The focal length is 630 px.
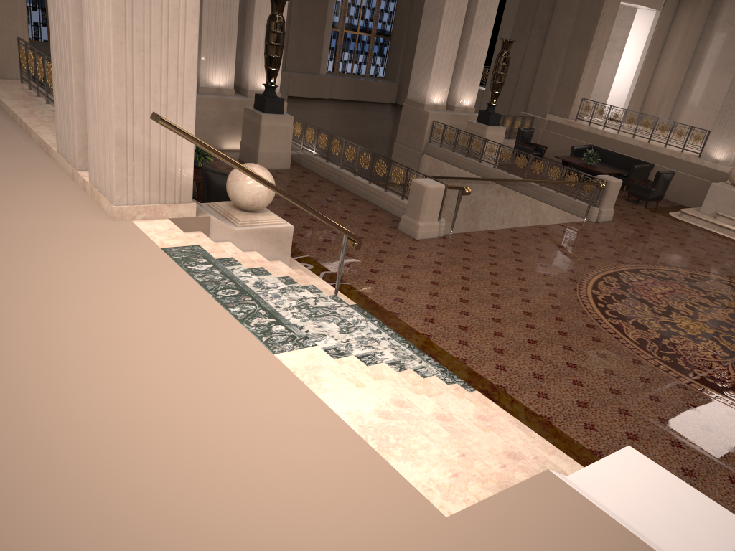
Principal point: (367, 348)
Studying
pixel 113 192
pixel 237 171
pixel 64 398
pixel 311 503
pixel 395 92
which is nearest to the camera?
pixel 311 503

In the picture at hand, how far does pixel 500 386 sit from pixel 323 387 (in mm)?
2803

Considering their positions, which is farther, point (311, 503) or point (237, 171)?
point (237, 171)

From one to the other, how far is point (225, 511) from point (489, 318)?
5231mm

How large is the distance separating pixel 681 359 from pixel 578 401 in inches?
83.2

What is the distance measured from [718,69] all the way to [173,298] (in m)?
21.1

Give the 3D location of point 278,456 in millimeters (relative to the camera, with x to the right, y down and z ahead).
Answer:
(-434, 527, 3068)

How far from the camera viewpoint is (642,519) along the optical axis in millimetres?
3360

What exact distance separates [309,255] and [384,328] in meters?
2.28

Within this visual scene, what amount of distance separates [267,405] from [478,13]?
14486 mm

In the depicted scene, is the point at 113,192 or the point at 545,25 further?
the point at 545,25

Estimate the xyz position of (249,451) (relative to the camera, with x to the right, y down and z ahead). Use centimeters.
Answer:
(-57, 50, 306)

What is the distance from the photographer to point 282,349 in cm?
398

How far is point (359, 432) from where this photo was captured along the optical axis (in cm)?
336

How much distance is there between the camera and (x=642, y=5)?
18.2 m

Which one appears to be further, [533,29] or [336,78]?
[336,78]

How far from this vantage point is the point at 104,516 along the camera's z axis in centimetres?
256

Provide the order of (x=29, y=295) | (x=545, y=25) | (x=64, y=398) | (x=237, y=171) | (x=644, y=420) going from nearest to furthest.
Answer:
(x=64, y=398) → (x=29, y=295) → (x=644, y=420) → (x=237, y=171) → (x=545, y=25)

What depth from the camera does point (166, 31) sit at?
16.3ft

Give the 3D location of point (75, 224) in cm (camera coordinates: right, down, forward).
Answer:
(-241, -102, 521)

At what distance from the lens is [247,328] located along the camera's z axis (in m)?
4.14

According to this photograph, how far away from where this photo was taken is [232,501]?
275 centimetres

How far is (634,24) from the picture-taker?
1957 cm
